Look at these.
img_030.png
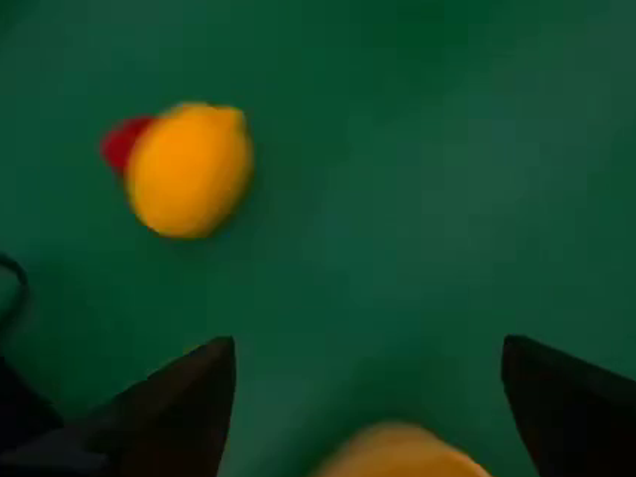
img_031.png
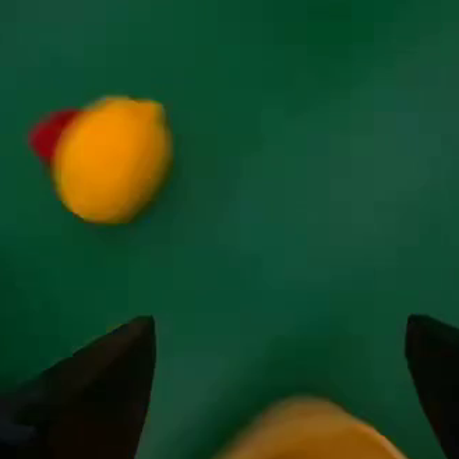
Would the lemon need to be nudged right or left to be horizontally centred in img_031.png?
Right
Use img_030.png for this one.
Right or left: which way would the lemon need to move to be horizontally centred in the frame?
Right
